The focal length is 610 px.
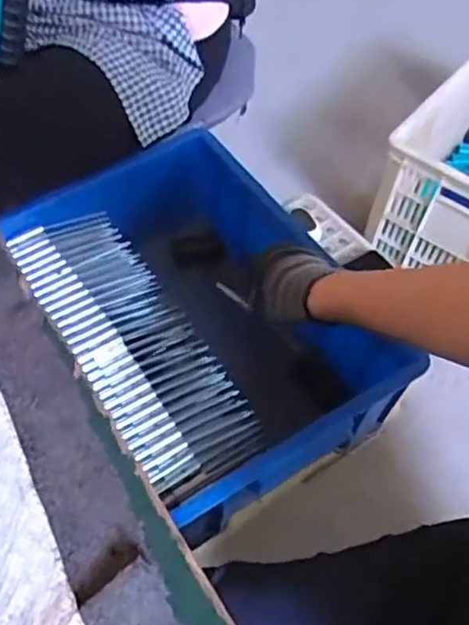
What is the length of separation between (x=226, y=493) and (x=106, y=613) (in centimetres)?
24.8

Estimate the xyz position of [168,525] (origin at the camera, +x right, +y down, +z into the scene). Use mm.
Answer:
(-36, 117, 323)

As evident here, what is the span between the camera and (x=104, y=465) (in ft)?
1.12

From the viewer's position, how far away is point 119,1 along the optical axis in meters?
0.77

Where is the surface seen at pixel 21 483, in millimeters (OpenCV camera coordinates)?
(-119, 96, 326)

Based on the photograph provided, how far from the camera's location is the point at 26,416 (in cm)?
35.6

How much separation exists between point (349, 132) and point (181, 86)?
813 millimetres

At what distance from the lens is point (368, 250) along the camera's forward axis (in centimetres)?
89.7

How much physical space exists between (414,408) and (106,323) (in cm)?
54.0

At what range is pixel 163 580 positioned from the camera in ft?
0.99

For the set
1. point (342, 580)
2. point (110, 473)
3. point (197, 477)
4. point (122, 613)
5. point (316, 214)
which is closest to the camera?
point (122, 613)

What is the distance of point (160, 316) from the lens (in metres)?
0.67

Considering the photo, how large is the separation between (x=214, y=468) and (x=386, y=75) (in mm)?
1339

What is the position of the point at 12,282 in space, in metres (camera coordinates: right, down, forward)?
(-0.154, -0.020, 0.412)

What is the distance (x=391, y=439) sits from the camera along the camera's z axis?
967 millimetres

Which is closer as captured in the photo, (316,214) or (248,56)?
(316,214)

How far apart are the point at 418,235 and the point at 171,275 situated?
19.55 inches

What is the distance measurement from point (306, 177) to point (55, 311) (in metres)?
0.95

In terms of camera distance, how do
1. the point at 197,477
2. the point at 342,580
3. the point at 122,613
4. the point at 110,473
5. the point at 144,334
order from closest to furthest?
the point at 122,613 < the point at 110,473 < the point at 342,580 < the point at 197,477 < the point at 144,334

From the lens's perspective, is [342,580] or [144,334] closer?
[342,580]

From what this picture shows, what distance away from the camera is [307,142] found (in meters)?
1.49

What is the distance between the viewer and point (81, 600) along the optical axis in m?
0.29
